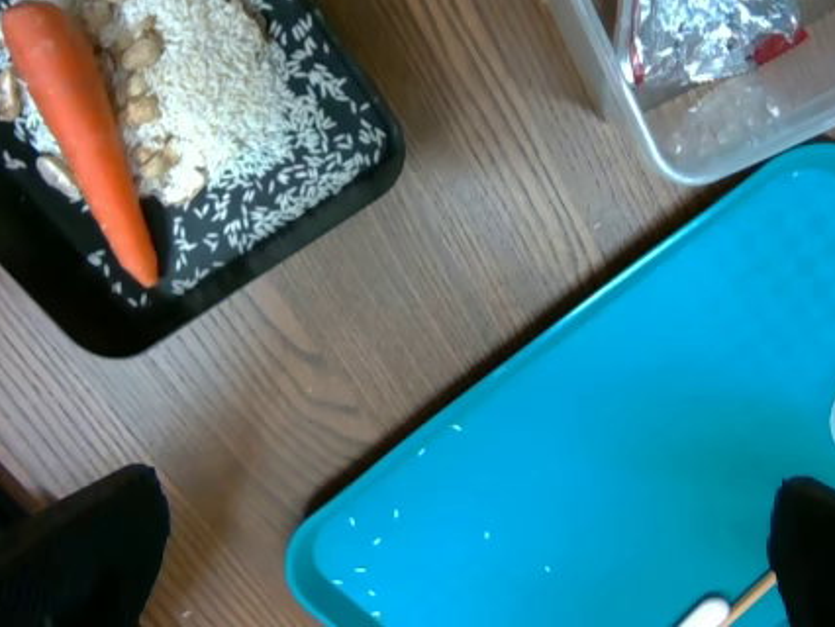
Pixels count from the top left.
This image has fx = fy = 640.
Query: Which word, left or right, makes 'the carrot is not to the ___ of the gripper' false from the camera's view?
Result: left
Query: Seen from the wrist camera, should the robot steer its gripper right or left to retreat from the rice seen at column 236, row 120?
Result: right
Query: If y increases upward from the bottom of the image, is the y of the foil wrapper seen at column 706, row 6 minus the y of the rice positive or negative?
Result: positive
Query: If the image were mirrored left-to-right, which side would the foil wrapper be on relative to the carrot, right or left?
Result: left
